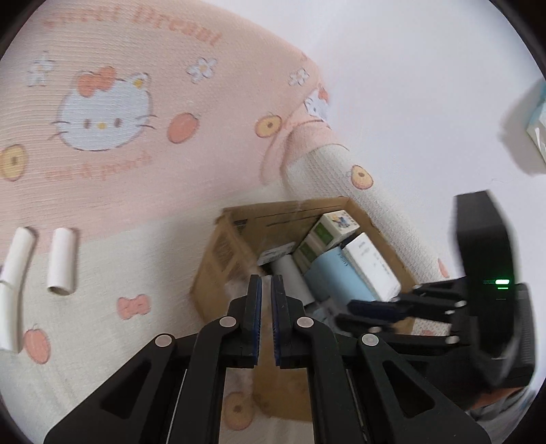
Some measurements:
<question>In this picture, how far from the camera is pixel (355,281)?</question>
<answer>0.316 meters</answer>
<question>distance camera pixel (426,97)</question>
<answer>0.361 meters</answer>
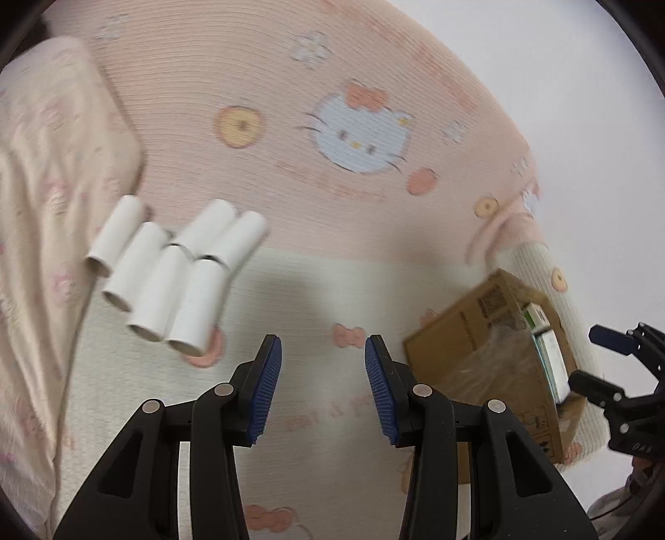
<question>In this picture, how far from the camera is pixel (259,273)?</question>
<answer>0.350 meters</answer>
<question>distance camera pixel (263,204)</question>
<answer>0.386 meters</answer>
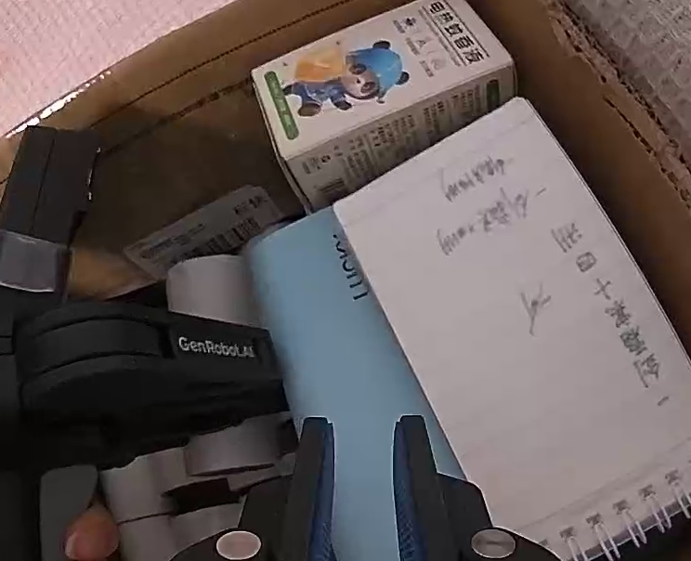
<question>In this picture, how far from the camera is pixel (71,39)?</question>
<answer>0.402 meters</answer>
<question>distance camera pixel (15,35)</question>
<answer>0.378 meters</answer>
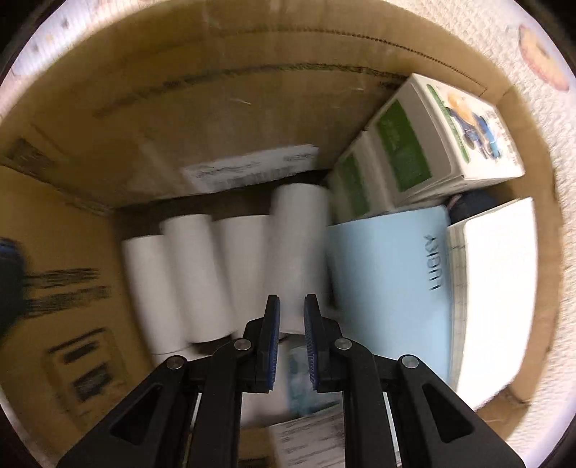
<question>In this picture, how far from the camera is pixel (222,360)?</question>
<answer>0.070 meters</answer>
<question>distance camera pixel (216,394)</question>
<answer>0.051 meters</answer>
